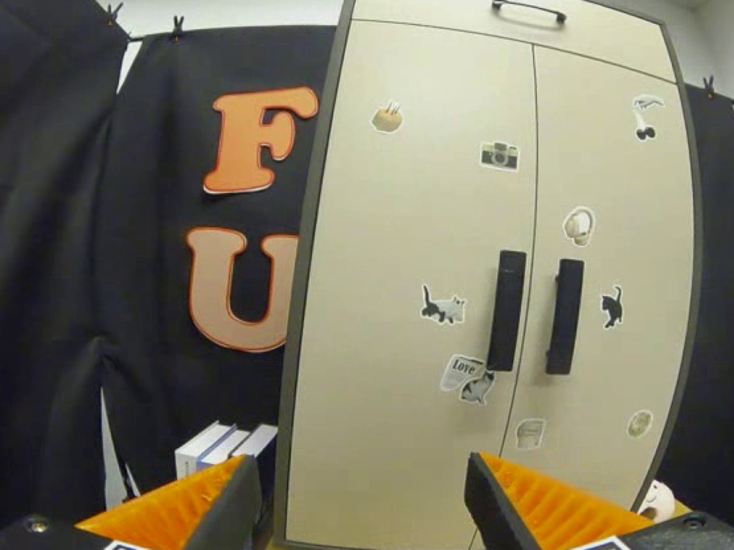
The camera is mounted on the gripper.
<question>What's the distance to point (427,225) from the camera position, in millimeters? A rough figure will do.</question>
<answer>470 millimeters</answer>
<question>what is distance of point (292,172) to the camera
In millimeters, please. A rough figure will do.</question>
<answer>940 millimeters</answer>
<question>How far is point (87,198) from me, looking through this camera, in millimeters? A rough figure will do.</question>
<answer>858 millimeters</answer>
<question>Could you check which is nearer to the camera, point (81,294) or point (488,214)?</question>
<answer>point (488,214)</answer>
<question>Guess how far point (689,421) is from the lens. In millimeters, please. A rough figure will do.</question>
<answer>906 millimeters</answer>
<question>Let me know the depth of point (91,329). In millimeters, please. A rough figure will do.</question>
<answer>893 millimeters</answer>
